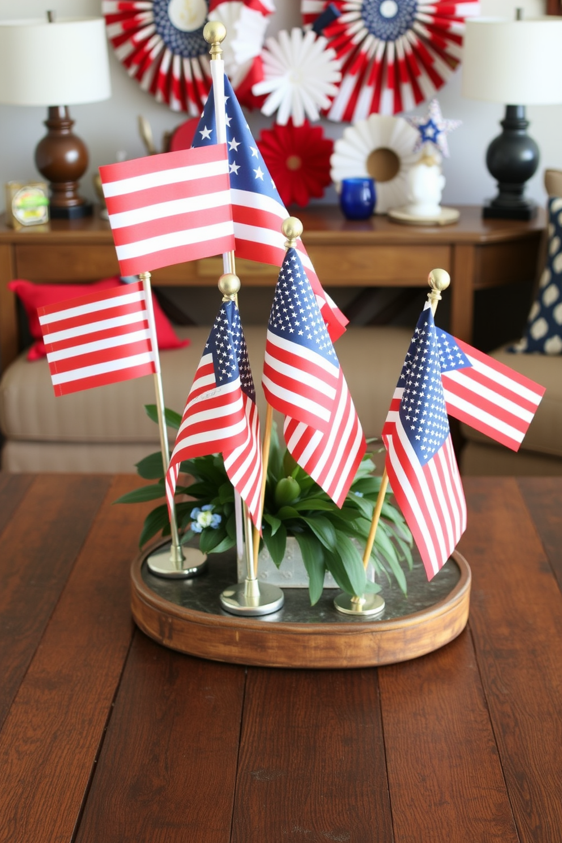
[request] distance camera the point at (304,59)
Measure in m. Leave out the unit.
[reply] 2.70
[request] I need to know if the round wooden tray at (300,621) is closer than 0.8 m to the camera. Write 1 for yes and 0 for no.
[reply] 0
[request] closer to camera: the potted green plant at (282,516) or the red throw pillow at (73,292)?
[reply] potted green plant
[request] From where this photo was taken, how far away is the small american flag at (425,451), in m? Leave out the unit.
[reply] 1.28
